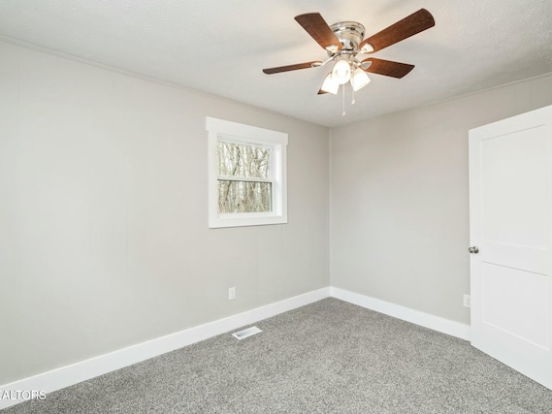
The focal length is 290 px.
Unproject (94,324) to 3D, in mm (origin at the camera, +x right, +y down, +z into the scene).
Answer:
(-1435, 927, 2271)

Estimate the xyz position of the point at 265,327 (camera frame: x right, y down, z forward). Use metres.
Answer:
(-0.12, 1.31, 3.18)

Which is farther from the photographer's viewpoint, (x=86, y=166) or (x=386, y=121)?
(x=386, y=121)

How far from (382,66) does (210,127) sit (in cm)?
174

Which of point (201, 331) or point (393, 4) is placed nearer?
point (393, 4)

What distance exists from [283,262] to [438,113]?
241 centimetres

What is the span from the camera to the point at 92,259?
7.42 feet

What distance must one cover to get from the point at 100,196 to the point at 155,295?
98 cm

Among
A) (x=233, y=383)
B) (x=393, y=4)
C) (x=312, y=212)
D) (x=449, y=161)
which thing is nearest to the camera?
(x=393, y=4)

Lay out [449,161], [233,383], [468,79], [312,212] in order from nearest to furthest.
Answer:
[233,383] → [468,79] → [449,161] → [312,212]

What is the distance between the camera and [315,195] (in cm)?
407

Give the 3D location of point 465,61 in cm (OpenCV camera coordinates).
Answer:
(146, -112, 229)

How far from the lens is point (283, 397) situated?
204cm

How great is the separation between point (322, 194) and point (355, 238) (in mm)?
763

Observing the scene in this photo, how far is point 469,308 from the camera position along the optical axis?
9.67 feet

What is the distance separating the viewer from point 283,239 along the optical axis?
3683mm

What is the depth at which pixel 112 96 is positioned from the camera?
7.75 ft

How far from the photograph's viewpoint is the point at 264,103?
10.5 ft

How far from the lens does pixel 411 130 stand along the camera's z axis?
3.37m

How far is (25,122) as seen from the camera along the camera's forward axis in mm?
1989

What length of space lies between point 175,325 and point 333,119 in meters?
3.01

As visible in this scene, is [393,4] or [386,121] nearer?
[393,4]

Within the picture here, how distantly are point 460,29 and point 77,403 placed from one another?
11.5 feet
